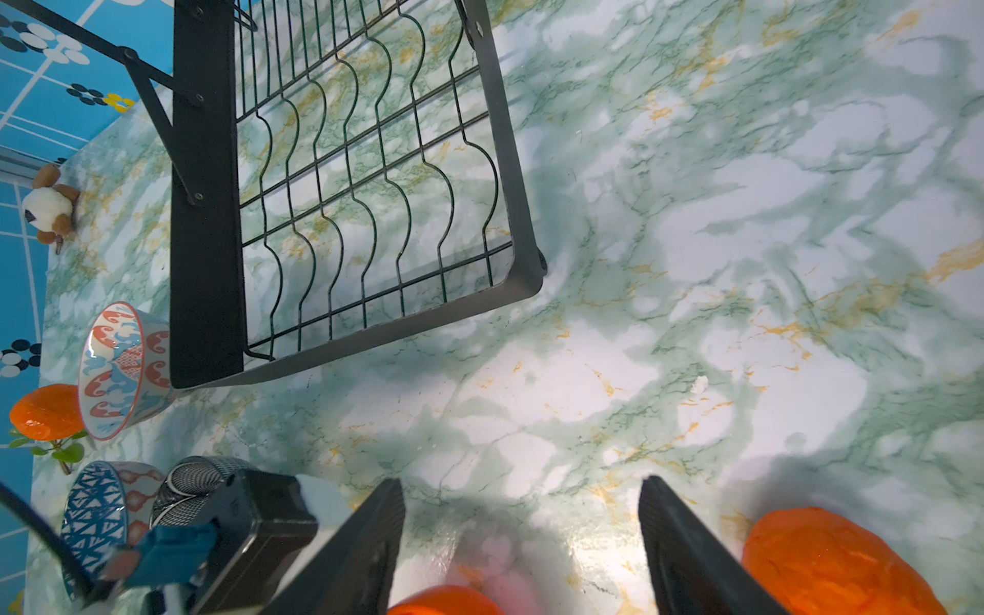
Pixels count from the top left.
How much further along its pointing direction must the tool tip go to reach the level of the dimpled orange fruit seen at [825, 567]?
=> 0.01 m.
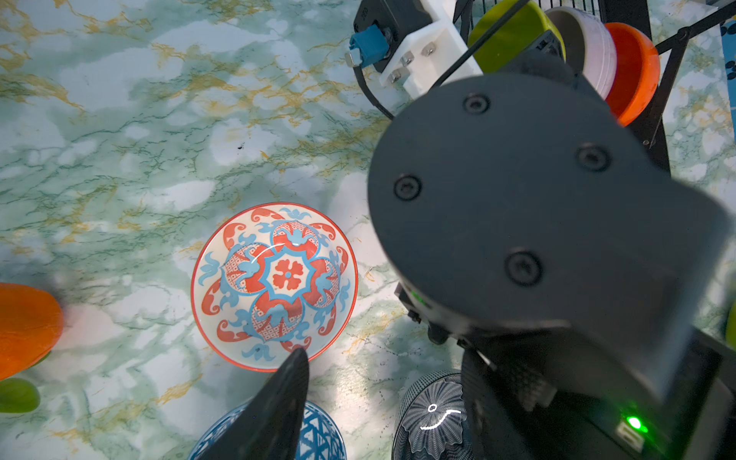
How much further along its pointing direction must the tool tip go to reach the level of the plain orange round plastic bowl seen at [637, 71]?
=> 0.21 m.
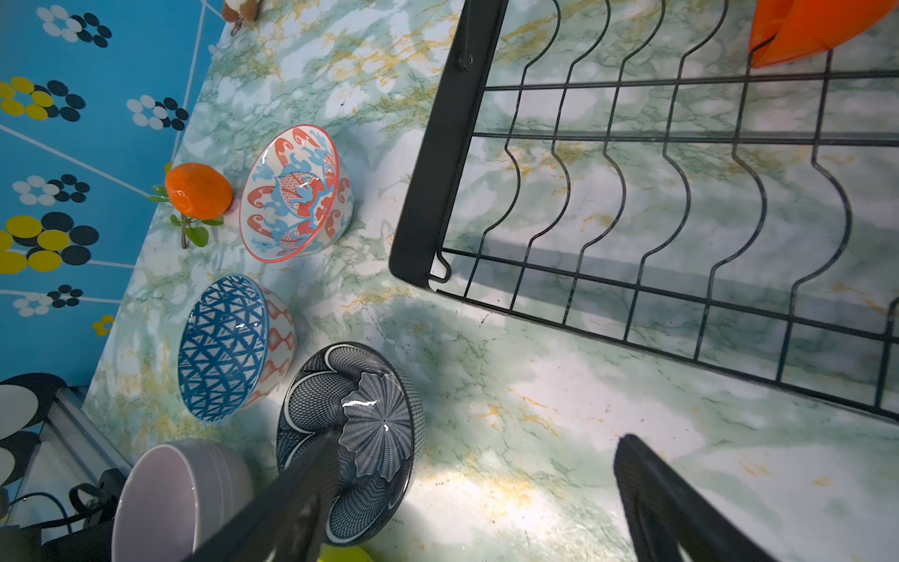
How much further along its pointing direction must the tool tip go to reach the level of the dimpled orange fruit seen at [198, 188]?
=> 0.30 m.
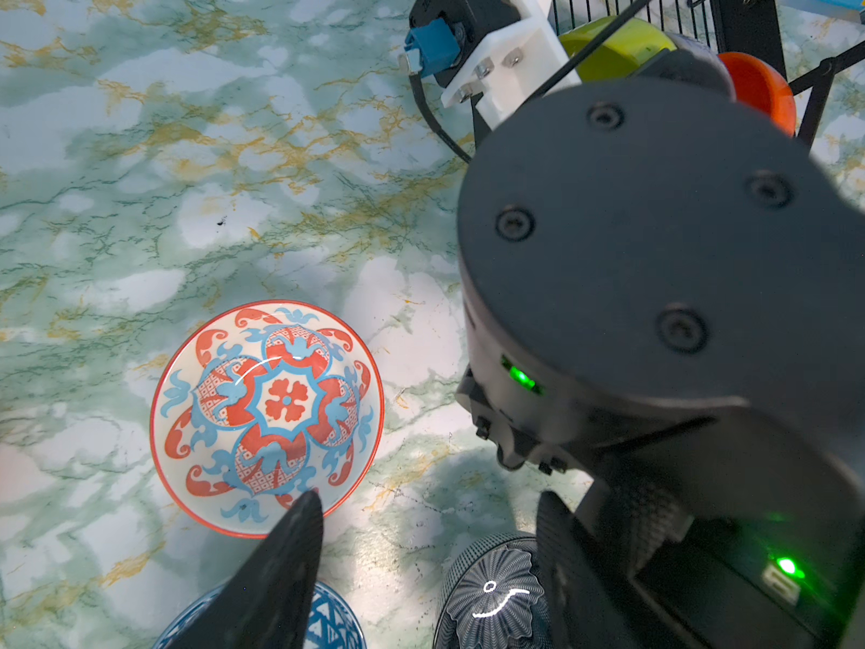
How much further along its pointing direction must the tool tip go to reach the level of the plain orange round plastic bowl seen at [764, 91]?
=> 0.22 m.
